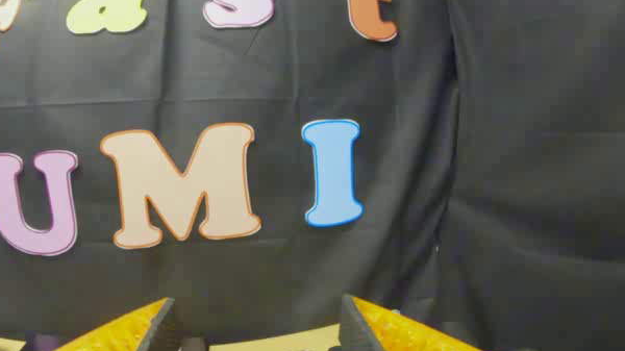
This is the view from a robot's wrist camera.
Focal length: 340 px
Query: Depth to the spot at pixel x=516, y=43, please. Give it in millimeters. A rough figure will do. Answer in JSON.
Result: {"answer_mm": 796}
Query: depth of the spot at pixel x=291, y=247
Give it in millimeters. A rough figure will do. Answer in JSON.
Result: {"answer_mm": 869}
Query: camera to the spot at pixel x=351, y=151 distance pls
Give it in millimeters. A rough figure will do. Answer in JSON.
Result: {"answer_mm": 925}
